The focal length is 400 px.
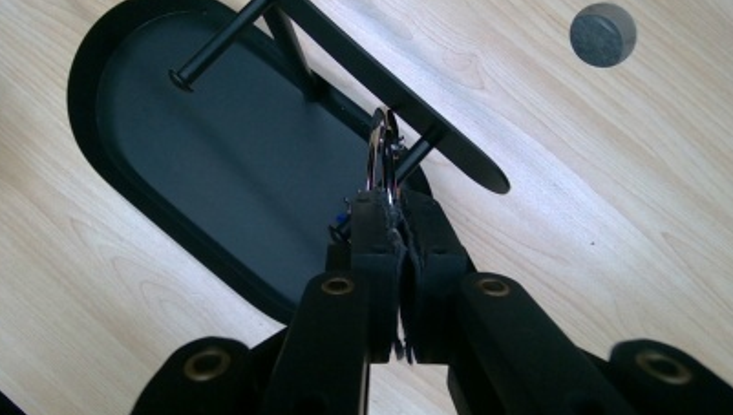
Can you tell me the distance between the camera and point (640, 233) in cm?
30.2

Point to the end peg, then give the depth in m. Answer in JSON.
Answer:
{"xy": [417, 156], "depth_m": 0.101}

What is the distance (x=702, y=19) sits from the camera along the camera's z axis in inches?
12.01

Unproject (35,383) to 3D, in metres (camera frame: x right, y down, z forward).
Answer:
(-0.263, 0.140, 0.308)

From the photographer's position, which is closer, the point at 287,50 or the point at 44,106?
the point at 287,50

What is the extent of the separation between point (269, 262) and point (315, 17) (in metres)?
0.22

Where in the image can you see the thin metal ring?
(381, 156)

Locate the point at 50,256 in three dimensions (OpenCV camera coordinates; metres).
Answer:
(-0.253, 0.040, 0.311)

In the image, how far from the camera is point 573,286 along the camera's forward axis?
301mm

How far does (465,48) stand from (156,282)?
30.3cm

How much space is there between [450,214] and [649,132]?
0.537ft

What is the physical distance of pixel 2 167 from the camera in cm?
31.4

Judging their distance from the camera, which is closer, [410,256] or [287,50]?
[410,256]

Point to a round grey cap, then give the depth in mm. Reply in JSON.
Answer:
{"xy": [602, 33], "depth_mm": 307}

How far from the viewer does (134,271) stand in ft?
1.01

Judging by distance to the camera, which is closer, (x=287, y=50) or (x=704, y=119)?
(x=287, y=50)

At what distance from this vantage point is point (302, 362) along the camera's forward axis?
55 mm

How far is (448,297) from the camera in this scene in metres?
0.08

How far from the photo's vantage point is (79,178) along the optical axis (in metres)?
0.31

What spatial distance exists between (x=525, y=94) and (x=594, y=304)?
16.8 centimetres
